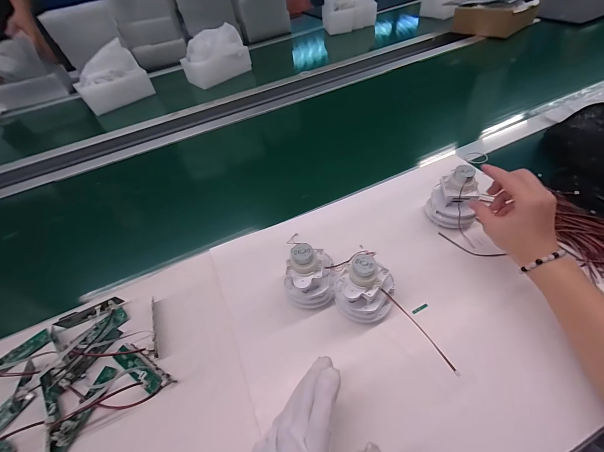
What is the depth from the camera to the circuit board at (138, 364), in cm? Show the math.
Opposite edges: (120, 347), (160, 387)
Real size across the view ≈ 6.8 cm
Size in the image = sqrt((160 - 120)^2 + (387 - 347)^2) = 57 px
Focal length ≈ 270 px
Depth = focal length * real size / size in the image = 270 * 6.8 / 57 = 32.2 cm
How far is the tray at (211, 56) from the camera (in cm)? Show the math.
Opposite edges: (185, 74), (247, 47)
Real size across the view ≈ 23.4 cm
Size in the image = sqrt((247 - 185)^2 + (74 - 47)^2) = 68 px
Depth = focal length * real size / size in the image = 270 * 23.4 / 68 = 92.9 cm
